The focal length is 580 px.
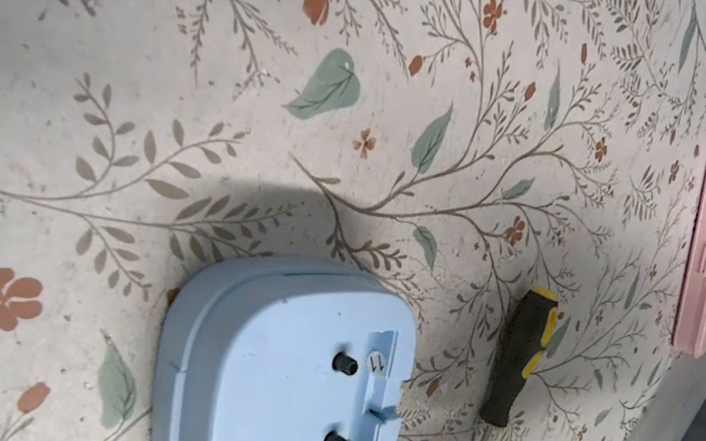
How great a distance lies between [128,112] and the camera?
0.586 feet

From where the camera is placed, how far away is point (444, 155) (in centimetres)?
26.9

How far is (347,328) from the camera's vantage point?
19.7cm

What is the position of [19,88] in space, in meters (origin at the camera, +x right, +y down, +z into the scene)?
(-0.082, -0.029, 0.161)

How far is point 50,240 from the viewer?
0.170 m

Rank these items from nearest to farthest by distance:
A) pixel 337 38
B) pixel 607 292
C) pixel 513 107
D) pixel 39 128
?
pixel 39 128 < pixel 337 38 < pixel 513 107 < pixel 607 292

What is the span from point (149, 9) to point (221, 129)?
3.6cm

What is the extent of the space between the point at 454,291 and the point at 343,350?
11.2 cm

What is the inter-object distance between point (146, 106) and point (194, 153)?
0.062 feet

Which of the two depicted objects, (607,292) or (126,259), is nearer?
(126,259)

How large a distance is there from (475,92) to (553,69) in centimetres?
6.2

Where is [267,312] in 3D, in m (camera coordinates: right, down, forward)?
(-0.025, 0.027, 0.175)

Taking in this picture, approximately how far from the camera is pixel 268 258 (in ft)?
0.682

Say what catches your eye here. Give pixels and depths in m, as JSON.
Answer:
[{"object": "screwdriver", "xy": [517, 348], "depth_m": 0.320}]

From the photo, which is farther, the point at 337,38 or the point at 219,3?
the point at 337,38

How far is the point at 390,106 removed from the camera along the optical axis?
242mm

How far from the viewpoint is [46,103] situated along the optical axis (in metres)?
0.165

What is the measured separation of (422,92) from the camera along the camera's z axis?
25.2 cm
